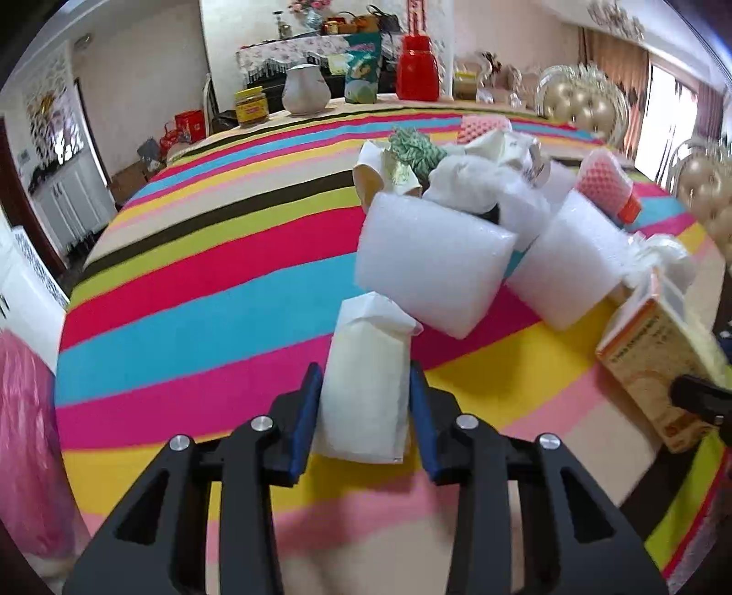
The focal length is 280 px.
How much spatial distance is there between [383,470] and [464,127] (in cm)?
36.3

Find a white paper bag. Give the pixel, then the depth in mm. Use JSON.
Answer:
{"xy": [366, 366], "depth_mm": 111}

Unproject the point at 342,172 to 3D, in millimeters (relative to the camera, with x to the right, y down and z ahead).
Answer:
(-27, -158, 323)

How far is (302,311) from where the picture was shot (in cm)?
18.0

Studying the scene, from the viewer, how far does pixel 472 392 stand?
13.5cm

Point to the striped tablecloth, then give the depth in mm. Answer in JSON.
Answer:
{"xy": [206, 298], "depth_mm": 193}

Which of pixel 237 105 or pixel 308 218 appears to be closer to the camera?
pixel 308 218

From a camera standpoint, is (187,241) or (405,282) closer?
(405,282)

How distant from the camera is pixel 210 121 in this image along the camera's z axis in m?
1.94

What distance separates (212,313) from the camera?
0.18m

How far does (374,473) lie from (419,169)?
0.25m

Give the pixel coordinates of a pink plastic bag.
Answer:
(27, 434)

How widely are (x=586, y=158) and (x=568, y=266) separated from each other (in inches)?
10.45

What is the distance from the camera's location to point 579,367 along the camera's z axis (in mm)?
136

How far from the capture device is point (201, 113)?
6.039 ft

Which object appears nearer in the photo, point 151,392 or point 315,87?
point 151,392

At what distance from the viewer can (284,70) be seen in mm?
1656

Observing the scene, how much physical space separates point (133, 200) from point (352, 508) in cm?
58.3

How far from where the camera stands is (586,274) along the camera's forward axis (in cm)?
12.1

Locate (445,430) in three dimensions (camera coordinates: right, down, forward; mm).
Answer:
(25, 40, 78)
